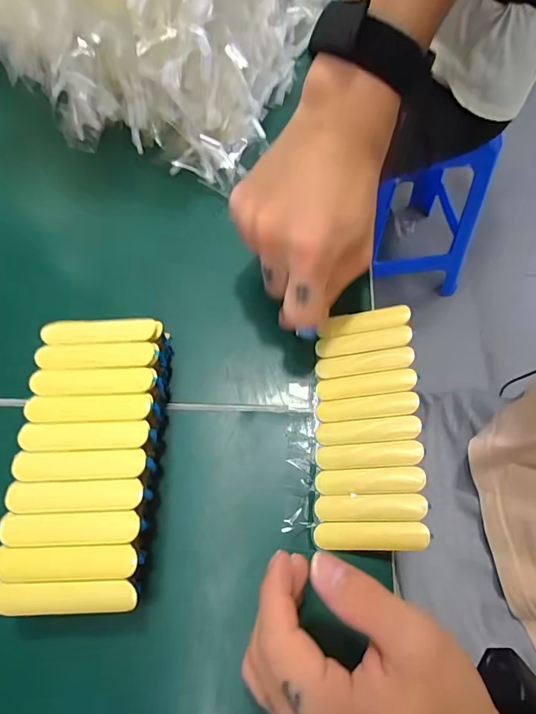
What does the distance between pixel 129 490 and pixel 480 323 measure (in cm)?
128.7

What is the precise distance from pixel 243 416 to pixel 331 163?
14.6cm

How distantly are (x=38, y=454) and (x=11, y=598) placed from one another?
0.07m

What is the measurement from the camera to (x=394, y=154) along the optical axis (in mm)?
783

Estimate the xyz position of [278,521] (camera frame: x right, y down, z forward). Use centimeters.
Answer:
(0.6, 9.5, 23.0)

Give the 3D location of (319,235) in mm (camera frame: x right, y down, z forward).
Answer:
(28, -60, 232)

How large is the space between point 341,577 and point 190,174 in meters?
0.31

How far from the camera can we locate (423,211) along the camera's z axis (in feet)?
4.61

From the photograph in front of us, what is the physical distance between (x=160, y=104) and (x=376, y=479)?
30.6cm

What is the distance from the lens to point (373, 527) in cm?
21.6

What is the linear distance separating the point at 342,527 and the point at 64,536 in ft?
0.46

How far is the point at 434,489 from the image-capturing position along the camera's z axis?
43.8cm

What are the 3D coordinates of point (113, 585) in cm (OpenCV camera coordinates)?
(-7.1, 10.6, 18.8)

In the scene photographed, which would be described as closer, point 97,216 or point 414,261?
point 97,216

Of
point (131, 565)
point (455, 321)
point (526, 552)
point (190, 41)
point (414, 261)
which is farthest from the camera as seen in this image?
point (455, 321)

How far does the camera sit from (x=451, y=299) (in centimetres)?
126.3

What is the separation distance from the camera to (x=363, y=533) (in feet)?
0.71

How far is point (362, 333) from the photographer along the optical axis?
0.910 feet

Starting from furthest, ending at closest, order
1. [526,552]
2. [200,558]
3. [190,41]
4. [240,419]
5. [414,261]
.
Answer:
[414,261] → [526,552] → [190,41] → [240,419] → [200,558]

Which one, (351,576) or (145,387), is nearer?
(351,576)

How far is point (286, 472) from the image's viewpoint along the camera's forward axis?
0.24 meters

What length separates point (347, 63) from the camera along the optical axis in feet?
0.78

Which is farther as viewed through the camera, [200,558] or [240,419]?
[240,419]
